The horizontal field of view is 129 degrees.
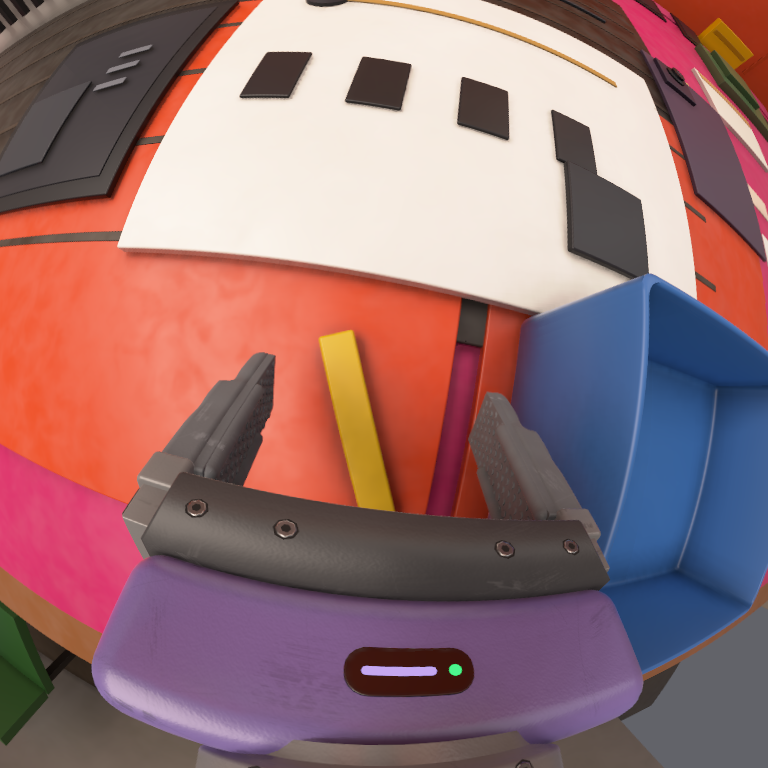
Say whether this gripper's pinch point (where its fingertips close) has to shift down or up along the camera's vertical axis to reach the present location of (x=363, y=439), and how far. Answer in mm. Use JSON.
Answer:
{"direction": "down", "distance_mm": 26}

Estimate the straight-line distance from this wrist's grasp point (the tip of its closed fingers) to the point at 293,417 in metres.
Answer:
0.081

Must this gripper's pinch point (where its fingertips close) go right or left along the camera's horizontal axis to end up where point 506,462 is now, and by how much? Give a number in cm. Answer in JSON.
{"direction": "right", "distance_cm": 4.8}

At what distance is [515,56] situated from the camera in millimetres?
221

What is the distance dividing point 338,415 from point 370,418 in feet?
0.063

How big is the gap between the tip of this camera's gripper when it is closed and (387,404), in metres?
0.065

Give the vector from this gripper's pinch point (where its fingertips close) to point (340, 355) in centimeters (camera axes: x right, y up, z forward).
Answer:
(-2.3, 2.4, 4.8)

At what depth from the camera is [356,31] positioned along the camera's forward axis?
0.205 meters

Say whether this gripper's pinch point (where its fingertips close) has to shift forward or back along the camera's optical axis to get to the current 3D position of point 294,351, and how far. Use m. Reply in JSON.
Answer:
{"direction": "forward", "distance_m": 0.058}

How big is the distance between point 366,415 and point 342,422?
15mm

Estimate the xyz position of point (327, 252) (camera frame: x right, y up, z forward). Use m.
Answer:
(-0.035, 0.083, 0.201)

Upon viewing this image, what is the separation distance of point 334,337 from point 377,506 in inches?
4.20

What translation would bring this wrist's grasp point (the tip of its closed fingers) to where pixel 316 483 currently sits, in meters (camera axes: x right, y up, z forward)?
(-0.041, -0.057, 0.059)

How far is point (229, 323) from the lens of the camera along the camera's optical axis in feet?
0.681

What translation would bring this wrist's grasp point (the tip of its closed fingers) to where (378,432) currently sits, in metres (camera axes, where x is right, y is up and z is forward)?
(-0.001, -0.024, 0.064)

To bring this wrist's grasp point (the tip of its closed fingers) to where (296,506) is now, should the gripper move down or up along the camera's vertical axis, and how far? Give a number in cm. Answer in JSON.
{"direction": "down", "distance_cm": 1.6}

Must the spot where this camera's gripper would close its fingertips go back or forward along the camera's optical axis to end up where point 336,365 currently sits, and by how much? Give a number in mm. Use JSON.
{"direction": "forward", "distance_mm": 47}

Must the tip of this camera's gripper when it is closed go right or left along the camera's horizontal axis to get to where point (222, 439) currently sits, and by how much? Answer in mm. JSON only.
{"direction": "left", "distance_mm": 43}

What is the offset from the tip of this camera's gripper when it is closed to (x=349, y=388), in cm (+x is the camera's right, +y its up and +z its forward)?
(-1.8, 0.5, 4.8)

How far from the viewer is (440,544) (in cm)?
6.0
